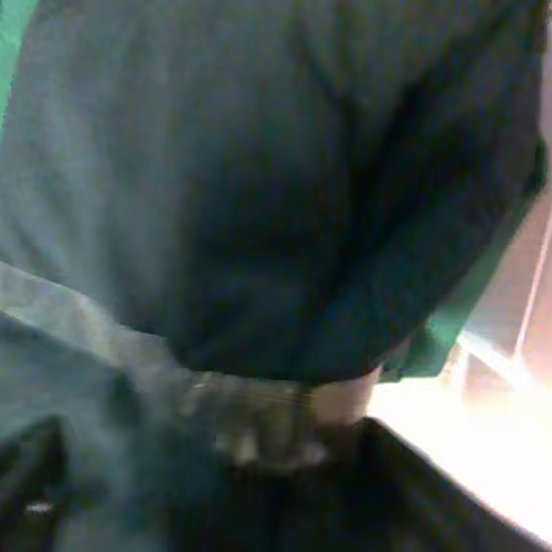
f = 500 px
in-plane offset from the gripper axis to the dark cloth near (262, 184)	9 millimetres to the right, 50 millimetres up
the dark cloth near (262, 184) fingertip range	52 millimetres
